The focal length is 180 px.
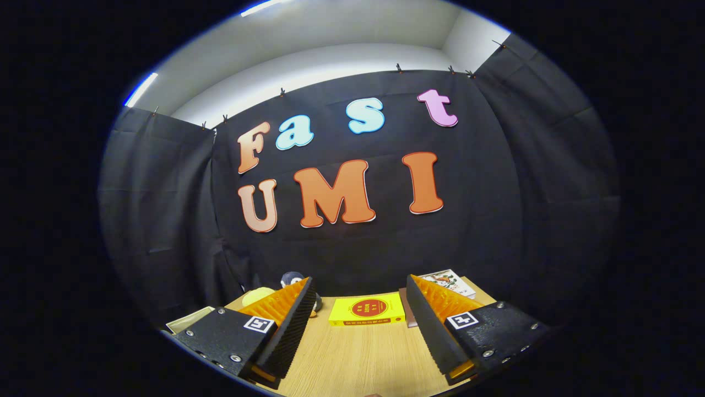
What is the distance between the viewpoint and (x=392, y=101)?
809 mm

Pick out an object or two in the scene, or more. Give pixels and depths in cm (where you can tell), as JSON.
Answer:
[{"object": "wooden table", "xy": [358, 358]}, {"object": "yellow flat book", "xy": [368, 316], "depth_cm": 47.9}]

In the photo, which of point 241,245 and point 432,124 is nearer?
point 432,124

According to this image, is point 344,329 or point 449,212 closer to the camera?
point 344,329

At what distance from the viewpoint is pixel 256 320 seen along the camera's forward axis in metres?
0.07

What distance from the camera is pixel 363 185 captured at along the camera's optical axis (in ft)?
2.64

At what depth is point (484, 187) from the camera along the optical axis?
0.73 meters

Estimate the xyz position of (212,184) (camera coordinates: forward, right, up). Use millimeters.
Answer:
(958, -1029, 173)

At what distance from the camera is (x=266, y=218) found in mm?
903

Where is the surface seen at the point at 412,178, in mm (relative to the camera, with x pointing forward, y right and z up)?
(780, 243, 139)

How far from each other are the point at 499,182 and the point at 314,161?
95.7 centimetres

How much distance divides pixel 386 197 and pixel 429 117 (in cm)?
53.9

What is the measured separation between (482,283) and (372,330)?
2.213ft

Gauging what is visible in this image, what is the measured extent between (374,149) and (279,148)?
20.77 inches

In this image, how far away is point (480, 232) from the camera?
72.7cm

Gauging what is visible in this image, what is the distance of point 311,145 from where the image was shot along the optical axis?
0.86 m

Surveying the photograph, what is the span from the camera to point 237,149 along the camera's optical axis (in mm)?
968
